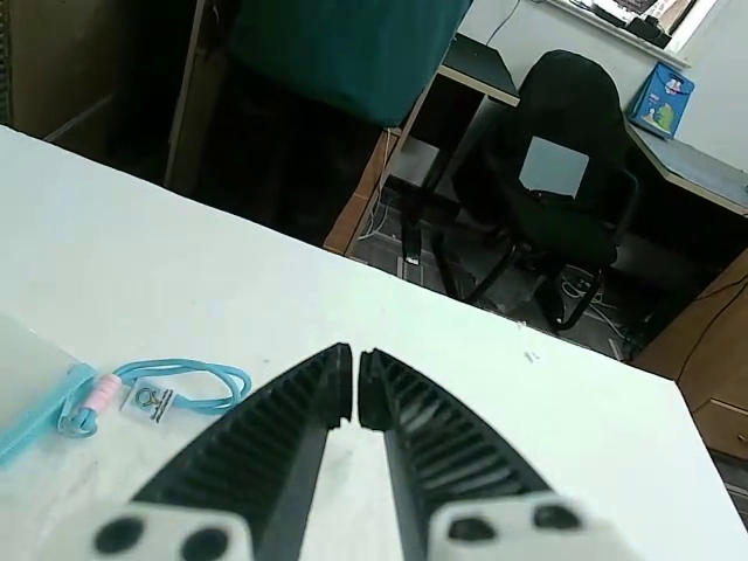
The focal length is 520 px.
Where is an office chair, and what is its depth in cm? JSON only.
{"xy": [569, 99], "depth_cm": 224.1}
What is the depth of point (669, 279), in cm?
301.1
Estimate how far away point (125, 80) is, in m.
1.814
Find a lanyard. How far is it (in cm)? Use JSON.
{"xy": [196, 404], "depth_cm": 39.5}
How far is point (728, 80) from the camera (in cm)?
245.3
